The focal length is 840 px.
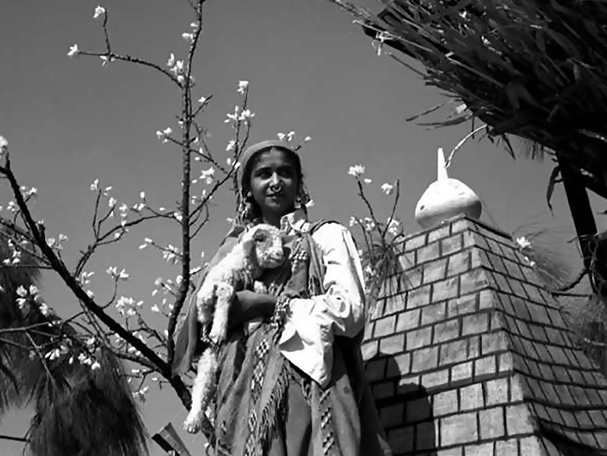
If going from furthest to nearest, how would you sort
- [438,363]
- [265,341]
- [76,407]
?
[76,407]
[438,363]
[265,341]

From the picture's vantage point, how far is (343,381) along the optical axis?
281cm

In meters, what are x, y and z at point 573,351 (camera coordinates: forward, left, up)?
(3.79, -1.23, -0.56)

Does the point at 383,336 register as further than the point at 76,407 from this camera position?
No

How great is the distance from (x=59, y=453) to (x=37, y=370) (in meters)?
0.80

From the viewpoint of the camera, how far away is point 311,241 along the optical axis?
312cm

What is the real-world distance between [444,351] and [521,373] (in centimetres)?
38

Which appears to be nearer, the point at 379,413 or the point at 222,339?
the point at 222,339

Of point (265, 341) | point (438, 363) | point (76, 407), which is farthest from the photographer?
point (76, 407)

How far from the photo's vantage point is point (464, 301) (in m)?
3.60

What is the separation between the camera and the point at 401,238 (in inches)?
166

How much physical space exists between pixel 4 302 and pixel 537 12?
6.11 m

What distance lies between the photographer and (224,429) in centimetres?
288

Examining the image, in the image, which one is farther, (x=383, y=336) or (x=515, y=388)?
(x=383, y=336)

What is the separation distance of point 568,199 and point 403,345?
960 mm

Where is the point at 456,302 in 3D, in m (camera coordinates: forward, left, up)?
(3.62, -0.66, -0.32)

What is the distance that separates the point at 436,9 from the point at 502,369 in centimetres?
149

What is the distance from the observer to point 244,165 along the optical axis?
342 centimetres

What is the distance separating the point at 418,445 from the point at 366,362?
0.59 metres

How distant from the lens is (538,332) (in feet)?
11.9

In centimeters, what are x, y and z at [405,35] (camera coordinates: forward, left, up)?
(242, -30, 56)

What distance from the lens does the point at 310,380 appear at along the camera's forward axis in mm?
2811

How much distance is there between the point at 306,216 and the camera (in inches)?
133
